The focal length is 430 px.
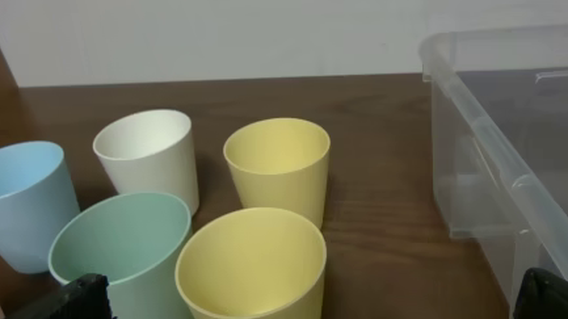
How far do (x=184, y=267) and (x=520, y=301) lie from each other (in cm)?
18.3

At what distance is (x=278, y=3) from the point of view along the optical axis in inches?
22.00

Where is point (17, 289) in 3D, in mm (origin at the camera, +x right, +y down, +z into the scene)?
(-203, 99, 336)

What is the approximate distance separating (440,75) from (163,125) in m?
0.233

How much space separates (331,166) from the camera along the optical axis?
0.426 m

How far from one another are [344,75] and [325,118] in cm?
12.5

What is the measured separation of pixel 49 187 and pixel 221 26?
35.0cm

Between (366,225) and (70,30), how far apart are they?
53.2cm

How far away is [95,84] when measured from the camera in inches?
26.68

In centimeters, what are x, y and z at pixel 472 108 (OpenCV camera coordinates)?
(10.3, -2.8, 22.6)

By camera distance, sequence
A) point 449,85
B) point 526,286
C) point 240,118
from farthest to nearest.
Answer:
point 240,118 > point 449,85 > point 526,286

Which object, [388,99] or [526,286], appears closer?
[526,286]

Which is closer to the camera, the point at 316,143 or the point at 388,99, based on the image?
the point at 316,143

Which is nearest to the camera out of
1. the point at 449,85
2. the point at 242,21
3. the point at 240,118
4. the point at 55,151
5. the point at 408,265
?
the point at 449,85

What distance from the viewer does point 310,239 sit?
235 mm

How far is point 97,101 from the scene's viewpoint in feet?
2.031

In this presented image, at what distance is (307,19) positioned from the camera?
22.21 inches

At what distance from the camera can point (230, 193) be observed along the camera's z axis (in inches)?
16.04

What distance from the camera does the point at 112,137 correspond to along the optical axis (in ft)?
1.186

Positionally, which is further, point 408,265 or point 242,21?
point 242,21

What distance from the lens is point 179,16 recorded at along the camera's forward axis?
1.939 feet

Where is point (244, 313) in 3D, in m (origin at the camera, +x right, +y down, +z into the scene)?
(-0.025, 0.100, 0.284)

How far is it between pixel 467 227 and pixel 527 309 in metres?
0.264
